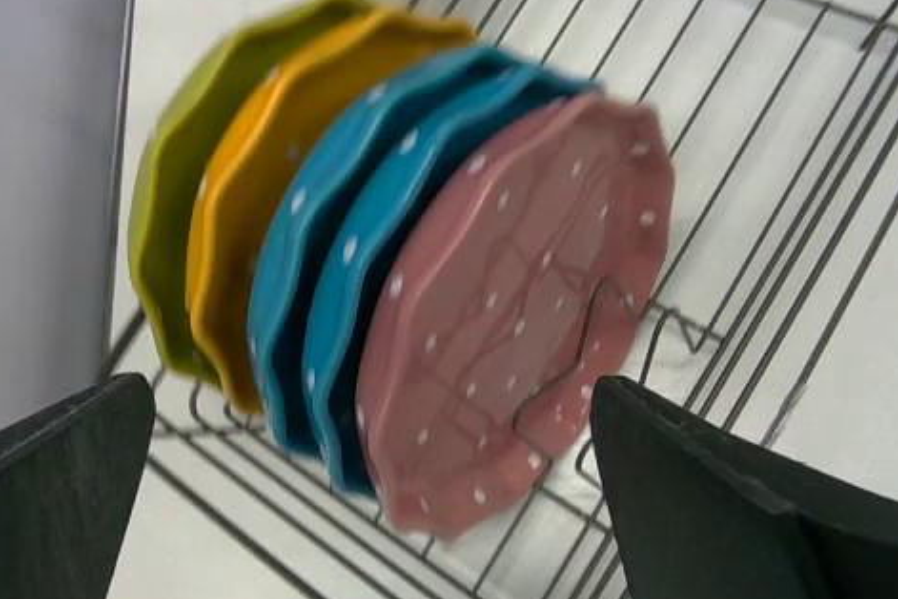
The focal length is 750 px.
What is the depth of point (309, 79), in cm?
26.7
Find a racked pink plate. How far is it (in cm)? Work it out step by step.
Pixel: (561, 206)
Edges: (388, 509), (634, 105)
Apparent size = √((634 - 388)² + (509 - 105)²) = 473 px
Real size ≈ 17.4 cm
Depth = focal length × real size / apparent size = 750 × 17.4 / 473 = 27.6 cm
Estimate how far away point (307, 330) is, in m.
0.255
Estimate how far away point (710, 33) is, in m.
0.424
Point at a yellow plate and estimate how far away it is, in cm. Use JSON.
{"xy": [302, 100], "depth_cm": 27.1}
